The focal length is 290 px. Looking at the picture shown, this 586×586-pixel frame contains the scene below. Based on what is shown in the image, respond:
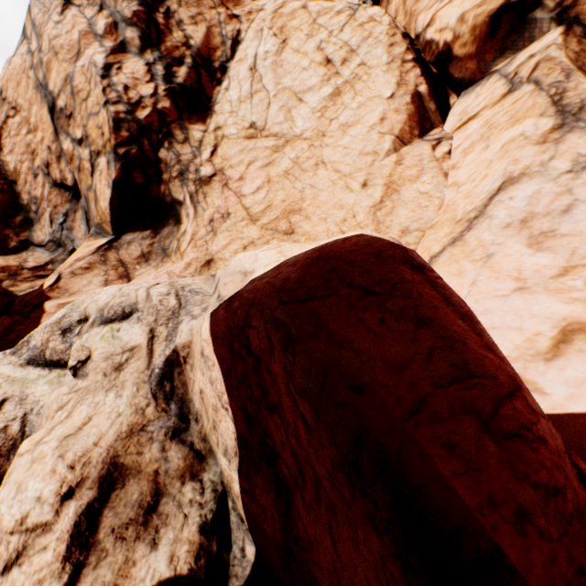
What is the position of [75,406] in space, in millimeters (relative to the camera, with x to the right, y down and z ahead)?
(-3186, 1657, 4293)

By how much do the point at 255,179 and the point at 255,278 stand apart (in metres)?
9.65

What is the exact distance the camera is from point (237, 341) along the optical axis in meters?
2.82

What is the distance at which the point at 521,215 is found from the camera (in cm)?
655

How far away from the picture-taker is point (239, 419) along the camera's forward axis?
3057 millimetres

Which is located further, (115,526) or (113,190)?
(113,190)

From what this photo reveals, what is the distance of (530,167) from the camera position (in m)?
6.97

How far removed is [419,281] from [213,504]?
376cm

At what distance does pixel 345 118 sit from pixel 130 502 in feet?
44.5

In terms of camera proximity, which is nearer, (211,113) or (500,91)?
(500,91)

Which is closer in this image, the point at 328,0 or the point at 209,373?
the point at 209,373

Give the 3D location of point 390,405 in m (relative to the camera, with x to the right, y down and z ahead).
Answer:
(0.51, 0.59, 1.54)

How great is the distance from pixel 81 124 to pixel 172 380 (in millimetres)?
15781

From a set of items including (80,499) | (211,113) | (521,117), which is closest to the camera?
(80,499)

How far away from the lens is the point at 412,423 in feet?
4.84

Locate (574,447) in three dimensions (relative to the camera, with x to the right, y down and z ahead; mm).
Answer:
(3059, 1676, 3184)

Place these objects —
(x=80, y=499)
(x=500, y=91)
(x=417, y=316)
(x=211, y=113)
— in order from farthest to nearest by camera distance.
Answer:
(x=211, y=113) → (x=500, y=91) → (x=80, y=499) → (x=417, y=316)

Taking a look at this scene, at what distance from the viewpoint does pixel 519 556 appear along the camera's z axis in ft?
3.77

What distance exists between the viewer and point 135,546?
3318 mm

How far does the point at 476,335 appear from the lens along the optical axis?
6.24 ft

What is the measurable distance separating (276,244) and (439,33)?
14260 mm

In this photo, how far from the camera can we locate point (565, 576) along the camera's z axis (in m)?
1.19

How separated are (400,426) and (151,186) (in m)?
14.9
